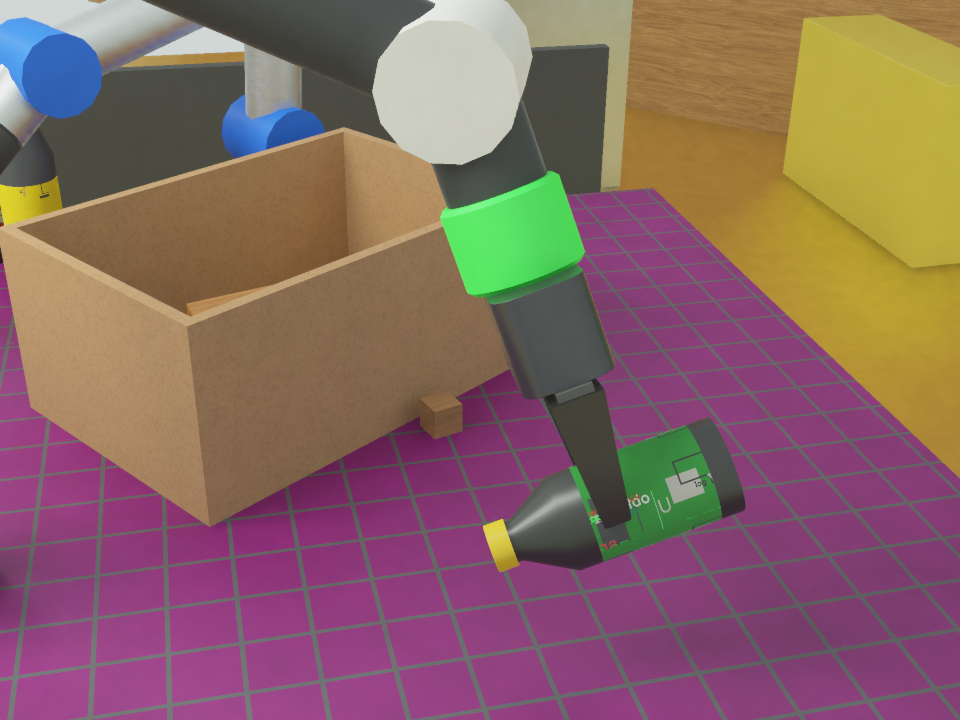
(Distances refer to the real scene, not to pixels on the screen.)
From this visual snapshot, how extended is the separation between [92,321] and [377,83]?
394 mm

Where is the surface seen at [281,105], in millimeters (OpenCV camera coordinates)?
(-201, -258, 1232)

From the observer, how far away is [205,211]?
113.3 cm

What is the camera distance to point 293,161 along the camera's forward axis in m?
1.193

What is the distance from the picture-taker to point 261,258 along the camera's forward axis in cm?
120.3

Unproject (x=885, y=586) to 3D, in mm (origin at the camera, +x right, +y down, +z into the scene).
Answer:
(290, 162, 868)

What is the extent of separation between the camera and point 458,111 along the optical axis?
651 millimetres

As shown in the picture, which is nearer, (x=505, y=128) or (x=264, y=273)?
(x=505, y=128)

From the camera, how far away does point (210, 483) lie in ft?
2.973

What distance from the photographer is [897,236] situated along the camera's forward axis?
3504 millimetres

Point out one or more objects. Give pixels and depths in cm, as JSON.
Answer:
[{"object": "bottle", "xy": [657, 493], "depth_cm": 71.2}]

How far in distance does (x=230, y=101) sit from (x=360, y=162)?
1.589ft

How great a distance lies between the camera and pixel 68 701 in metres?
0.758

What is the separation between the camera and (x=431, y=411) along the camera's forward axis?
102.8cm

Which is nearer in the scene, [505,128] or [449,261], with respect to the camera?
[505,128]

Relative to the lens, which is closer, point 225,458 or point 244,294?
point 225,458

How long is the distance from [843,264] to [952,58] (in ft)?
2.164

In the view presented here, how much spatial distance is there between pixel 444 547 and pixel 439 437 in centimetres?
15.4
